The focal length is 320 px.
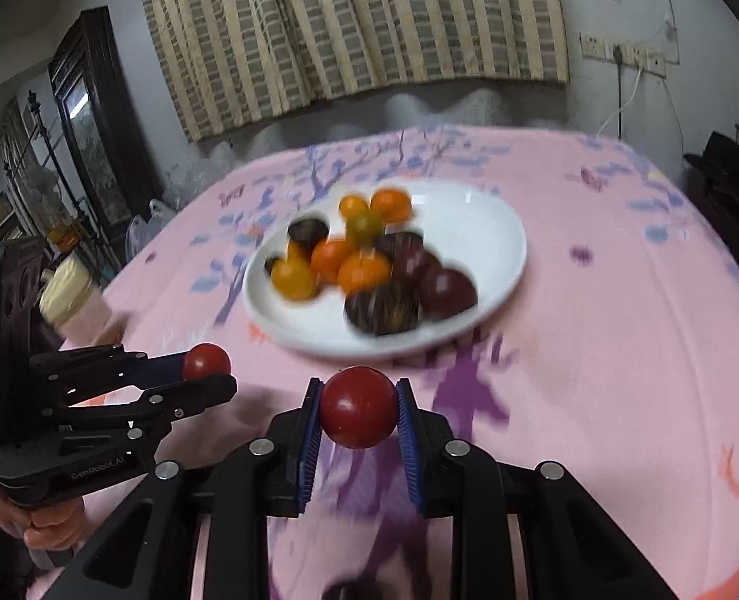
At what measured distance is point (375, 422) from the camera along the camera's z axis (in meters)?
0.104

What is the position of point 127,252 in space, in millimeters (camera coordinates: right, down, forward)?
(-989, -202, 1019)

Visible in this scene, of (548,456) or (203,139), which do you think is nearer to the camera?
(548,456)

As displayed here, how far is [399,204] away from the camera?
12.71 inches

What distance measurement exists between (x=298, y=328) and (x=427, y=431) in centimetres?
17.9

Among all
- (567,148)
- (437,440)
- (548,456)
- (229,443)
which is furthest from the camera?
(567,148)

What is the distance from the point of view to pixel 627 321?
180mm

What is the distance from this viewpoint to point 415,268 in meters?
0.225

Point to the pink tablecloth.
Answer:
(616, 348)

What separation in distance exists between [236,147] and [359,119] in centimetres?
55.1

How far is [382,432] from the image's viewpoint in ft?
0.349

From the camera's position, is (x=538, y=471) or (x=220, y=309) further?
(x=220, y=309)

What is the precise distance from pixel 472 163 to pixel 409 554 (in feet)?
1.569

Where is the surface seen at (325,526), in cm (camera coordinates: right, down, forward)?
(-2.4, 12.4, 14.2)

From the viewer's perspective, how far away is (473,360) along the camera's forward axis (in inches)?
7.85

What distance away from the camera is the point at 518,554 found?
0.354 feet

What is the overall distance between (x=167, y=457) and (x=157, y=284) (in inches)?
11.07

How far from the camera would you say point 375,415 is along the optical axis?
104 mm
